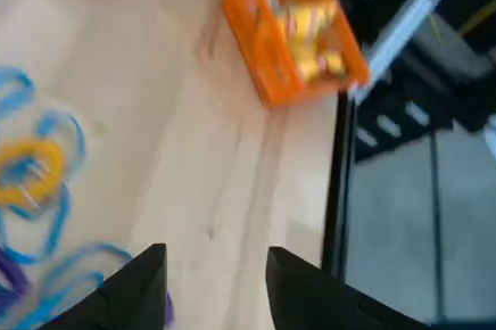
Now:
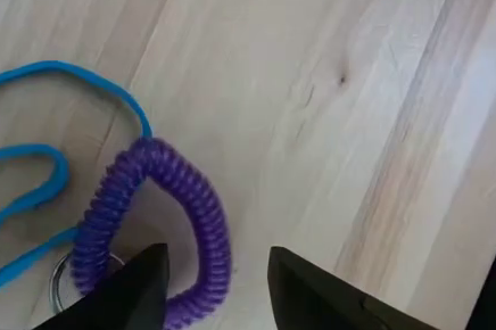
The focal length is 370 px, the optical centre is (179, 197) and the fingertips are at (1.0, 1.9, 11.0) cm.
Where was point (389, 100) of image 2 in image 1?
[234, 244]
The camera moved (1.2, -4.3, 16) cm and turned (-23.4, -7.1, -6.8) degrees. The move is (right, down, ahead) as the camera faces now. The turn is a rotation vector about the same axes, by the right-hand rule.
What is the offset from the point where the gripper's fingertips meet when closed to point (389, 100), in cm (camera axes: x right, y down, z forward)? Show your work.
In image 1: (234, 244)
Lens distortion: small
Without the rotation = (234, 244) rotated by (23.4, 7.1, 6.8) degrees = (288, 99)
Shift in x = 288 − 389 = -101 px
Pixels from centre = 288 − 179 = 109 px
Depth = (focal length × move right − pixels from centre × move ahead) ÷ shift = (370 × 1.2 − 109 × 16) ÷ (-101) = (444 − 1744) ÷ (-101) = -1300 ÷ (-101) = 12.9 cm
Right of the camera = (x − centre x) × depth ÷ focal length = (389 − 179) × 12.9 ÷ 370 = 7.3 cm
Down from the camera = (y − centre y) × depth ÷ focal length = (100 − 197) × 12.9 ÷ 370 = -3.4 cm
From the fingertips = (right, down, depth) − fingertips = (7.3, -3.4, 12.9) − (1.0, 1.9, 11.0) = (6.3, -5.3, 1.9) cm
Is that point where the fingertips would close? no
